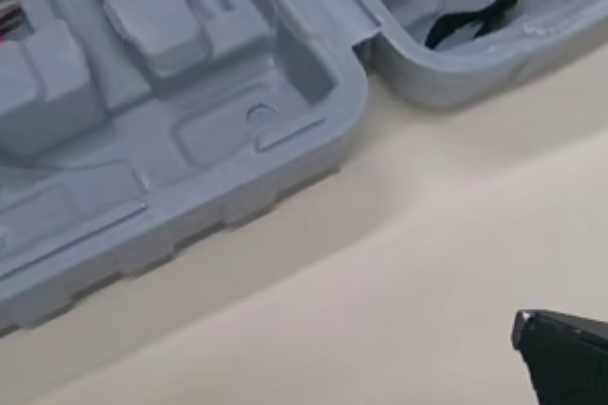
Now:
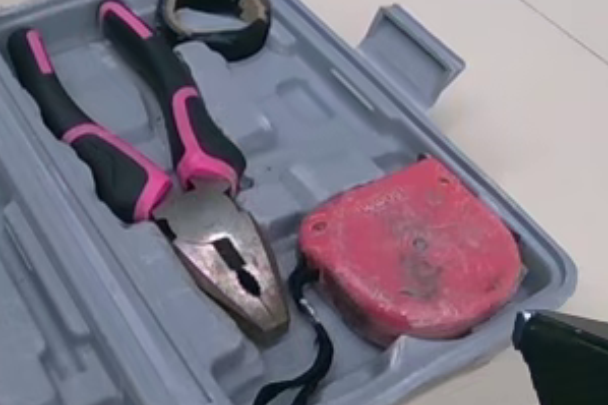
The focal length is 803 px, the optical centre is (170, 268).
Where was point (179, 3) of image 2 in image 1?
out of view
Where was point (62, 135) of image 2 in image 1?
out of view
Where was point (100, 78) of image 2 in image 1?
out of view
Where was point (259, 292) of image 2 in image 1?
out of view
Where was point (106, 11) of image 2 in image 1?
out of view
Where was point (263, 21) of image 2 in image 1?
out of view
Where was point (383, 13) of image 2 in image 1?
out of view
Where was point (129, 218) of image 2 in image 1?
out of view
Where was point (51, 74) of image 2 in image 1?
out of view
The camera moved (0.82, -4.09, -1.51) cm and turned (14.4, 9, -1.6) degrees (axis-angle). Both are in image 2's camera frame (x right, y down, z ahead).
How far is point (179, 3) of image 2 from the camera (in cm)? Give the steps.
Match in image 1: out of view, so can't triangulate
Depth ~ 32.2 cm
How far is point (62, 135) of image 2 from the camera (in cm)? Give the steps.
Match in image 1: out of view, so can't triangulate
Depth ~ 27.1 cm
